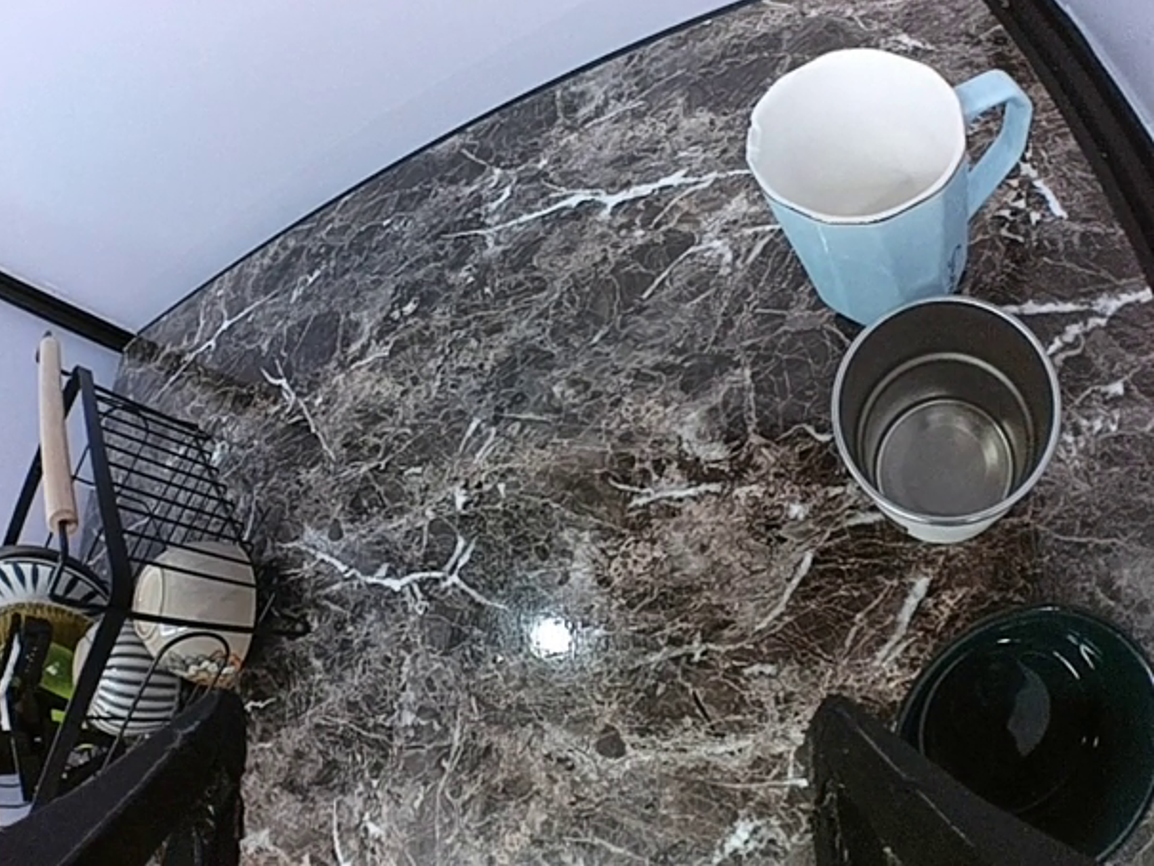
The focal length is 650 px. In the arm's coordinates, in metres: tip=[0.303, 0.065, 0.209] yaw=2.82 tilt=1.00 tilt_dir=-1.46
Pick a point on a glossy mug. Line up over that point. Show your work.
Glossy mug: pixel (872, 187)
Spot straight below the gripper: (789, 692)
Error right in the picture: about 0.081 m
Error up in the picture: about 0.187 m
Picture right, in the arm's axes = (cos(yaw), sin(yaw)) = (cos(2.82), sin(2.82)) = (-0.949, 0.316)
Picture up, in the arm's axes = (-sin(yaw), cos(yaw)) = (-0.316, -0.949)
Move = error right * picture right + error up * picture up = 0.081 * (-0.949, 0.316) + 0.187 * (-0.316, -0.949) = (-0.136, -0.152) m
Goal = tip + move = (0.303, 0.065) + (-0.136, -0.152) = (0.167, -0.087) m
Length of the move = sqrt((-0.136)^2 + (-0.152)^2) = 0.204 m
Lined up before the move (within 0.02 m)? 0.204 >= 0.02, so no
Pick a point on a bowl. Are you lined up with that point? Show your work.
Bowl: pixel (203, 580)
Spot straight below the gripper: (789, 692)
Error right in the picture: about -0.360 m
Error up in the picture: about 0.069 m
Picture right, in the arm's axes = (cos(yaw), sin(yaw)) = (cos(2.82), sin(2.82)) = (-0.949, 0.316)
Picture up, in the arm's axes = (-sin(yaw), cos(yaw)) = (-0.316, -0.949)
Move = error right * picture right + error up * picture up = -0.360 * (-0.949, 0.316) + 0.069 * (-0.316, -0.949) = (0.320, -0.179) m
Goal = tip + move = (0.303, 0.065) + (0.320, -0.179) = (0.623, -0.114) m
Length of the move = sqrt(0.320^2 + (-0.179)^2) = 0.367 m
Lined up (within 0.02 m)? 0.367 >= 0.02, so no
